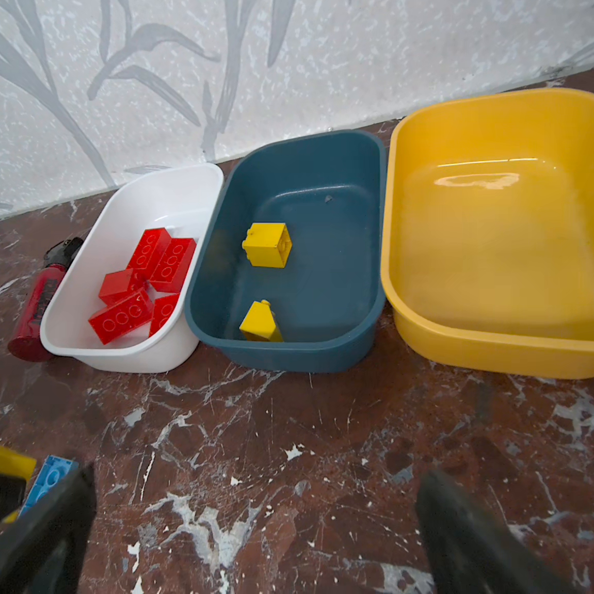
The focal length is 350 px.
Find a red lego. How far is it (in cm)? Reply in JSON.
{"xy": [131, 313], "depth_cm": 37.6}
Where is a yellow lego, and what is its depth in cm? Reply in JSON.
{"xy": [269, 240], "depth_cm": 35.7}
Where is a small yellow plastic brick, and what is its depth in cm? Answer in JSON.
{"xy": [258, 326], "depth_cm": 30.0}
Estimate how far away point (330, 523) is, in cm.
23.4
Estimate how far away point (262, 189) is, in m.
0.425
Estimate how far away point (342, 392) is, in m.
0.280
